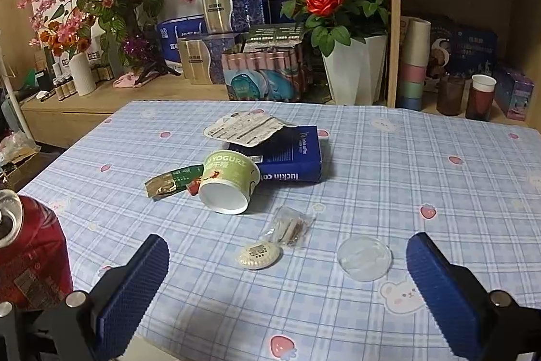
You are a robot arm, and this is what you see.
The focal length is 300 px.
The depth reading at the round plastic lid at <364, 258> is 13.3 in.
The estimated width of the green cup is 2.8 in.
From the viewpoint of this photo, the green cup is 15.1 in away.
